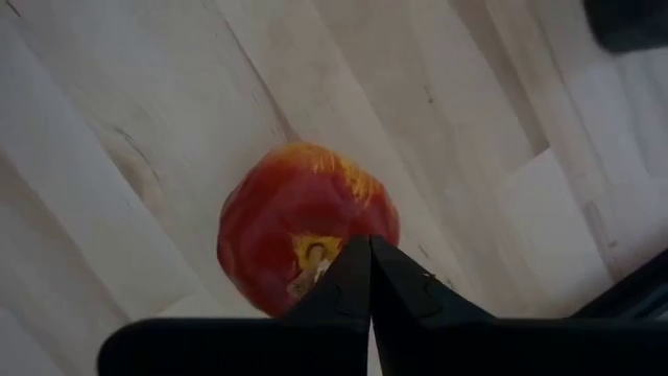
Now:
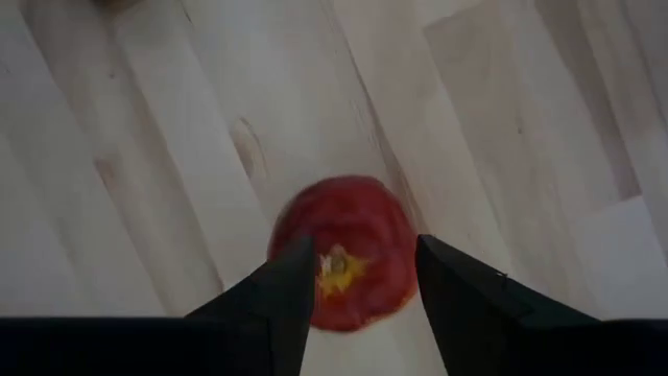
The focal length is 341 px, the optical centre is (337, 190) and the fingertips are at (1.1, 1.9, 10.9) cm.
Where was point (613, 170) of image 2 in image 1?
[522, 127]
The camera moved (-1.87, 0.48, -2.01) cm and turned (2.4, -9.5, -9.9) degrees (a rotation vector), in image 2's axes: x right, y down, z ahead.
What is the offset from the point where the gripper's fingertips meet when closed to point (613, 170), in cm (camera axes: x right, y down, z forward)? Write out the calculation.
Match in image 1: (522, 127)
Lens distortion: small
With the camera's turn undone = (522, 127) rotated by (-2.4, 9.5, 9.9) degrees = (610, 177)
Parallax in y = 177 − 170 = 7 px, too small to triangulate
Estimated depth ≈ 21.5 cm
Right of the camera ≈ 17.6 cm
Down from the camera ≈ -1.3 cm
Offset = (right, down, depth) − fingertips = (17.6, -1.3, 21.5) − (1.1, 1.9, 10.9) = (16.5, -3.2, 10.6) cm
If I closed now, would that point be between the fingertips? no
